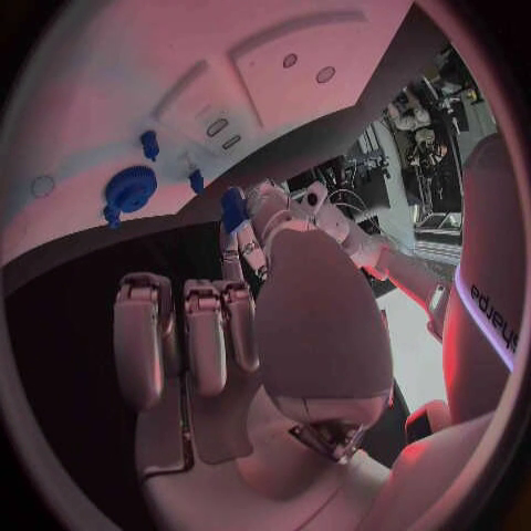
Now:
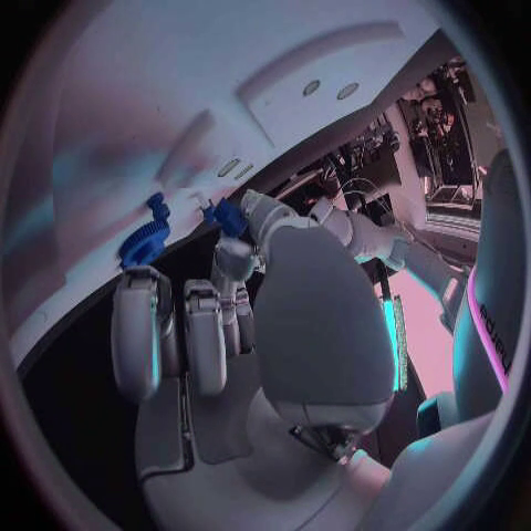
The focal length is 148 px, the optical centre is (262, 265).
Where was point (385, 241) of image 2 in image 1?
[373, 249]
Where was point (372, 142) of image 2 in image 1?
[363, 166]
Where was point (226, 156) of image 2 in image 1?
[215, 112]
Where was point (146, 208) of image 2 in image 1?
[138, 144]
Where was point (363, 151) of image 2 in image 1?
[354, 173]
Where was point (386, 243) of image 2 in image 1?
[374, 252]
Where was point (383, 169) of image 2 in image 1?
[373, 192]
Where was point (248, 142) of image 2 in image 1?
[236, 108]
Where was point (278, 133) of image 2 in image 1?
[263, 104]
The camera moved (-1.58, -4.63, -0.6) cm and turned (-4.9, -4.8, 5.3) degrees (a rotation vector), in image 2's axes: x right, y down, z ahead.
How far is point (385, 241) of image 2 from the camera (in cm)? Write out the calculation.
Same point in image 1: (373, 249)
Lens distortion: too large to triangulate
Estimated depth ≈ 35.8 cm
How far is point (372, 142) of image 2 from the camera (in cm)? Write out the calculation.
Same point in image 1: (363, 166)
Lens distortion: too large to triangulate
Estimated depth ≈ 91.7 cm
